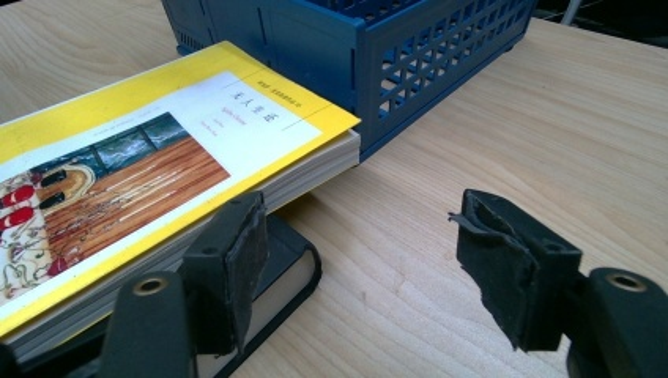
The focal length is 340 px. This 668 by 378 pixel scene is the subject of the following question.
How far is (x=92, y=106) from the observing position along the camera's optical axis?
20.1 cm

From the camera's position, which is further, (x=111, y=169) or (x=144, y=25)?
(x=144, y=25)

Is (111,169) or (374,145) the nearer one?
(111,169)

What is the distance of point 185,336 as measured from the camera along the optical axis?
0.177 ft

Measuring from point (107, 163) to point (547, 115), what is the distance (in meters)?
0.297

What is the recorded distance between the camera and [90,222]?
5.49 inches

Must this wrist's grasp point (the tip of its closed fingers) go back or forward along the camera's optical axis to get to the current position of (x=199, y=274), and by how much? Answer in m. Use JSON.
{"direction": "back", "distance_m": 0.045}

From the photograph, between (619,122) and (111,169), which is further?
(619,122)

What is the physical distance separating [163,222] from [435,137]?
7.55 inches

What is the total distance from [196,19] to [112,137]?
0.523 feet

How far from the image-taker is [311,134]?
166 mm

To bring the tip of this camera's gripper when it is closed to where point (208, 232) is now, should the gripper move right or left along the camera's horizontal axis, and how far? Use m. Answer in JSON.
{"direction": "left", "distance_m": 0.037}

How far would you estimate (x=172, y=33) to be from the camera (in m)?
0.385

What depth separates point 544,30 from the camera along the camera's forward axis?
14.05 inches

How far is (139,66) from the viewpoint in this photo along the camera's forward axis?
13.32 inches

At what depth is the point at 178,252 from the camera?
13.8cm

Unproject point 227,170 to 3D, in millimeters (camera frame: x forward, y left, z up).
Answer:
(155, 48, 8)

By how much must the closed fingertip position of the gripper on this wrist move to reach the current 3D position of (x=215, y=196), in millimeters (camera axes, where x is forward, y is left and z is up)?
(32, 59, 4)

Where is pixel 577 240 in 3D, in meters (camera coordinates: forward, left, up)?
(0.192, -0.137, -0.029)

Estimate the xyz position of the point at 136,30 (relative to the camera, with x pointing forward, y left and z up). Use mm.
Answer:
(394, 229, 184)

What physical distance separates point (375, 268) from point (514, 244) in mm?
118

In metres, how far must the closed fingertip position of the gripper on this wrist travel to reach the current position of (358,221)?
0.096

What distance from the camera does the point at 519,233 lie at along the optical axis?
7.4 centimetres

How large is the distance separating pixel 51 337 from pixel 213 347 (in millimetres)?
87

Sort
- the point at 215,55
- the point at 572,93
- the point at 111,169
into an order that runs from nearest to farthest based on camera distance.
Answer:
the point at 111,169 → the point at 215,55 → the point at 572,93

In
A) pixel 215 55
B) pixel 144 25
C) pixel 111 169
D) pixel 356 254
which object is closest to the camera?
pixel 111 169

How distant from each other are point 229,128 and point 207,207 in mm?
53
